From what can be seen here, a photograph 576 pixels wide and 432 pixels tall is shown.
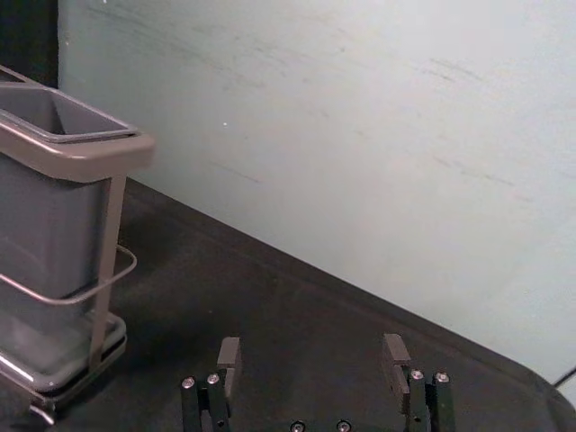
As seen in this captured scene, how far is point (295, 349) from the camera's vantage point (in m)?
0.32

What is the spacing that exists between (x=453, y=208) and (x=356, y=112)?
25.4 cm

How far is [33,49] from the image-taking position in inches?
29.67

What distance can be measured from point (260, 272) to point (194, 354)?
132 millimetres

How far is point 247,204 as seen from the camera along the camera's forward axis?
0.79 meters

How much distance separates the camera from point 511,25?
0.55 meters

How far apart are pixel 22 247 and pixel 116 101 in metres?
0.73

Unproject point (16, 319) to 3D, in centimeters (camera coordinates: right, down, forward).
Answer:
(-15.4, 5.9, 19.9)

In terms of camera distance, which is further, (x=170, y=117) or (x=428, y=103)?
(x=170, y=117)

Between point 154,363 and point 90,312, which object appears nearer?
point 90,312

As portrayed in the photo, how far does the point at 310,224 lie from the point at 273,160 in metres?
0.16

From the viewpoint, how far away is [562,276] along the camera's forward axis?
0.65 m

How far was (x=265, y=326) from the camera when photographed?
326 mm

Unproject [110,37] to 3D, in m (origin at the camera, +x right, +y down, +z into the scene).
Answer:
(-0.378, -0.383, 0.749)

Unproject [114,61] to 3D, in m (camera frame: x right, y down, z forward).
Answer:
(-0.375, -0.338, 0.765)

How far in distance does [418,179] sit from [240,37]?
0.43 metres

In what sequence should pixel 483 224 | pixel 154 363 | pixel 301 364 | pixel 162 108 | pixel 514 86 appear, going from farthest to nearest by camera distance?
pixel 162 108 → pixel 483 224 → pixel 514 86 → pixel 301 364 → pixel 154 363

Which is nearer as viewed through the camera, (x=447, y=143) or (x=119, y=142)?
(x=119, y=142)

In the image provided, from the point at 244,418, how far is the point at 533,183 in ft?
2.02

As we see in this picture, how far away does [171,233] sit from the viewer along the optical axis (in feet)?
1.32

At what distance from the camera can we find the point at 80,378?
0.22 metres

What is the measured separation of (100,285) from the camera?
0.19 meters

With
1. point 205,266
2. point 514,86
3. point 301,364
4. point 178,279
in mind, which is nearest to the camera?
point 301,364
